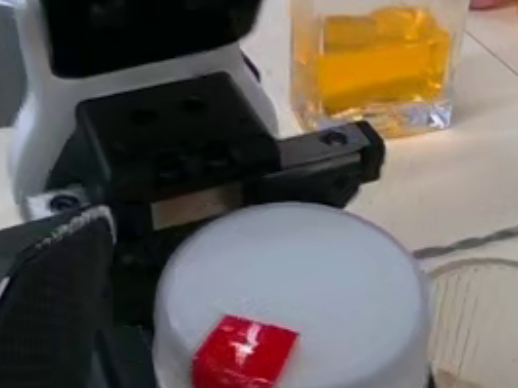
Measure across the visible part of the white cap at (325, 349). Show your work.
Actual size ≈ 3.7 cm
Endpoints: (154, 349), (425, 349)
Size in pixels = 425 − 154 = 271 px
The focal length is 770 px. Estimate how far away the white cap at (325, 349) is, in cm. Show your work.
Depth = focal length × actual size / size in pixels = 770 × 3.7 / 271 = 10.5 cm
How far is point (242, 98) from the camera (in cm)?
16.0
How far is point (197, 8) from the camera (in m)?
0.14
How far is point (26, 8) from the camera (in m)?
0.13
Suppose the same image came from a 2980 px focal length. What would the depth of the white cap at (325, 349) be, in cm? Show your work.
Depth = focal length × actual size / size in pixels = 2980 × 3.7 / 271 = 40.7 cm
